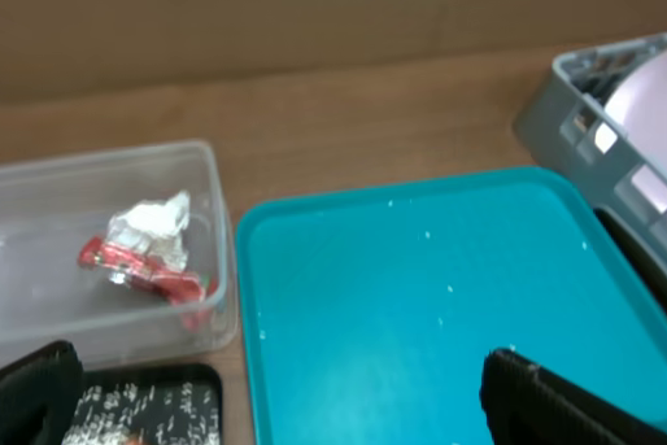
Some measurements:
**Question:** Report the depth value at the shallow black rectangular tray at (206, 378). Reply in plain English.
**Answer:** Its depth is about 399 millimeters.

**Question:** Looking at the image, how far left or right of the fingertips is the shallow black rectangular tray at (206, 378)? Reply in plain English.
**Answer:** From here, 72 millimeters left.

**Question:** To point my fingers straight at the shallow black rectangular tray at (206, 378), up or down in my image? Reply in plain English.
**Answer:** Down.

